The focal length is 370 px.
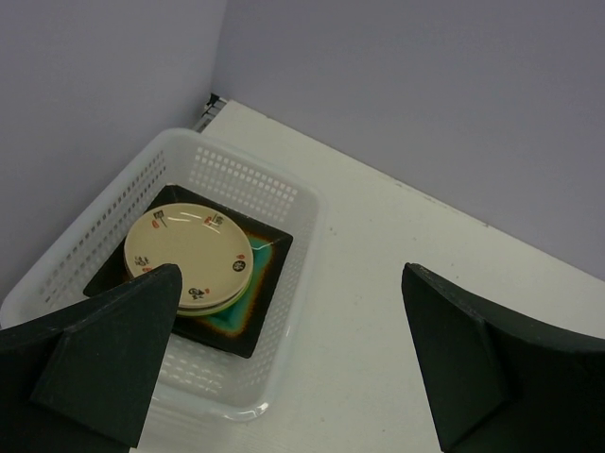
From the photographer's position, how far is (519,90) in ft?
2.026

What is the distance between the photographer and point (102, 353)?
0.093m

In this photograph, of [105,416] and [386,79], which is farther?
[386,79]

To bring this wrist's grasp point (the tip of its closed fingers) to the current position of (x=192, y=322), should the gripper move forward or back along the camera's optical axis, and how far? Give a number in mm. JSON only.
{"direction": "forward", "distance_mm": 278}

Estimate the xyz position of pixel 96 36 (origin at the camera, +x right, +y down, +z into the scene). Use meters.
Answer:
(-0.219, -0.206, 0.384)

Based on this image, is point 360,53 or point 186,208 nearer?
point 186,208

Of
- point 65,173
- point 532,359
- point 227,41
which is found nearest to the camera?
point 532,359

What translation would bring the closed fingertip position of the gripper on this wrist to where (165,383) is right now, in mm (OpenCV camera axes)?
(-151, 156, 264)

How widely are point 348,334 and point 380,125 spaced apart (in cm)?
42.1

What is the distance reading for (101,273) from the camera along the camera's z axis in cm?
42.5

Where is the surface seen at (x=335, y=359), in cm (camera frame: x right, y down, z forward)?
(4.1, 17.6, 50.8)

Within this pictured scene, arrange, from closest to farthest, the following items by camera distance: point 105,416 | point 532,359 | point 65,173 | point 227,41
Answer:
point 532,359, point 105,416, point 65,173, point 227,41

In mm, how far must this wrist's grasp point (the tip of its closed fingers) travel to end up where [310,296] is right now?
413

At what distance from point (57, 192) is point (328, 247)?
15.47 inches

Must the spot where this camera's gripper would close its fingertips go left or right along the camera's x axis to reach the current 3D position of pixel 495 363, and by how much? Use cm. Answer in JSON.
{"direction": "right", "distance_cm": 4.7}

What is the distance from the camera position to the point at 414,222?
745mm

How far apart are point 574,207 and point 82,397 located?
89.6 cm

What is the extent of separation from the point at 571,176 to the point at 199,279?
27.85 inches

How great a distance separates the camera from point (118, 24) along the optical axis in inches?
16.01

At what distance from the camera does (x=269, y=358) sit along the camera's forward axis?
0.386m

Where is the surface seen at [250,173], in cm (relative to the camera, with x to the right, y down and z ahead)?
(-8.0, -8.6, 54.7)

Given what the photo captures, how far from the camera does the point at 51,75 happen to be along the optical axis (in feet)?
1.150

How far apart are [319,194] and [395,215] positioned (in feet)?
0.832

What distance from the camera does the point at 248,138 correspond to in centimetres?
72.4

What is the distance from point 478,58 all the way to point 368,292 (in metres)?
0.424

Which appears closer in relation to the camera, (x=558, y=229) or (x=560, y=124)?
(x=560, y=124)

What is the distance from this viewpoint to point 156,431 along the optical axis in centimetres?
38.9
